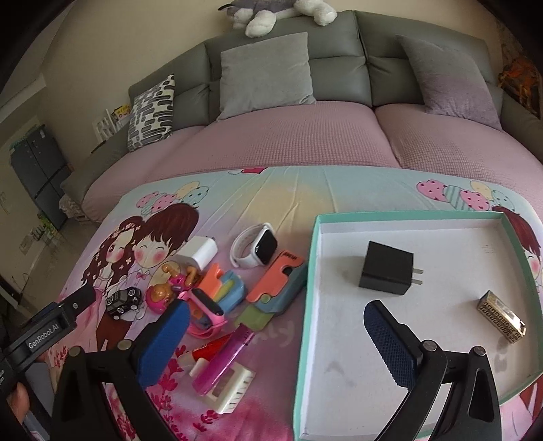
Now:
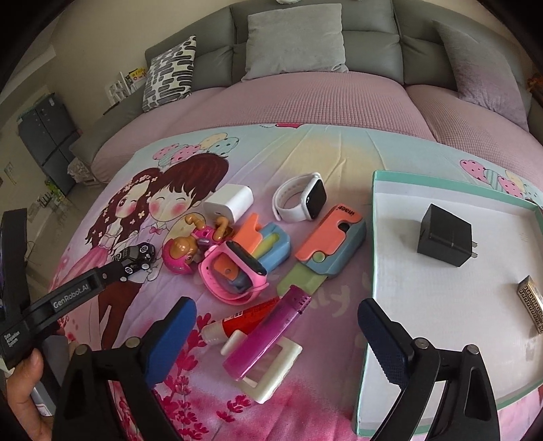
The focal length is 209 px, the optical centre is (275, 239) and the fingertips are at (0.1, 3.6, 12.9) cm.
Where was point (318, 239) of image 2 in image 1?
[265, 283]
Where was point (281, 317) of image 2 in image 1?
[231, 348]
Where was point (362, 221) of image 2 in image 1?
[304, 264]
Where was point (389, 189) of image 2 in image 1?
[334, 230]
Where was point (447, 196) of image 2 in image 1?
[395, 226]
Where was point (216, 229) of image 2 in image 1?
[186, 276]
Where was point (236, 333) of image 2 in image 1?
[199, 360]
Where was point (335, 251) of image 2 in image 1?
[279, 293]
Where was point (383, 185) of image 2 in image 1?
[327, 226]
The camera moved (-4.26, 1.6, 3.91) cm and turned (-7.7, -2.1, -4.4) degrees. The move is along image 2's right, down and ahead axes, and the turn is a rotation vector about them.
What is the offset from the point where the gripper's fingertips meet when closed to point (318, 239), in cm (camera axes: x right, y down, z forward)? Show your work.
Same point in image 1: (265, 283)
Lens distortion: small
Without the rotation = (265, 283) rotated by (7.7, 2.1, 4.4) degrees = (271, 254)
Shift in x = 271 - 318 = -47 px
Pixels from centre = 271 - 275 = -4 px
Depth = (focal length * move right - pixels from centre * move ahead) / shift = (209 * (-4.26) - (-4) * 3.91) / (-47) = (-890.34 - (-15.64)) / (-47) = -874.7 / (-47) = 18.6 cm
Right of the camera = (x - centre x) * depth / focal length = (318 - 275) * 18.6 / 209 = 3.8 cm
Down from the camera = (y - centre y) * depth / focal length = (239 - 239) * 18.6 / 209 = 0.0 cm
From the fingertips = (right, down, depth) - fingertips = (3.8, 0.0, 18.6) - (0.1, 3.6, 12.9) = (3.7, -3.6, 5.7) cm
Between the fingers? no
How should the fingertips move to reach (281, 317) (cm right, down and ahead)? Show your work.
Same point in image 1: (231, 348)
Lens distortion: too large to triangulate
Depth by eye: about 13.6 cm
Right of the camera: about 0.4 cm
Down from the camera: about 5.3 cm
From the fingertips = (right, down, depth) - fingertips = (0.4, 5.3, 13.6) - (0.1, 3.6, 12.9) = (0.3, 1.7, 0.7) cm
Between the fingers? maybe
